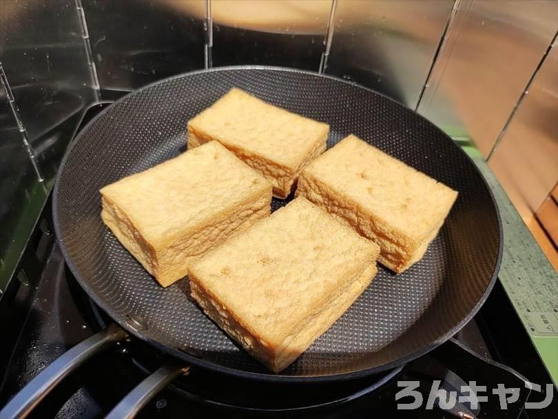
Depth reading at the pan rim located at [242, 372], in cm?

Depth: 31.7 centimetres.

What's the distance from my viewpoint to point [125, 269], in cm?

39.1 centimetres, roughly.

Say the depth of point [430, 158]. Measure in cm.

45.8 centimetres.

Estimate the real-world distance between the fried tofu block located at [283, 280] and the pan rim located at [242, 372]. Measure in cm.

My estimate is 6.1 centimetres.

Is the fried tofu block located at [283, 280] less than 88 centimetres from the camera?

yes

Camera-to-point [407, 134] range, in cm?

Somewhere near 46.7 centimetres.

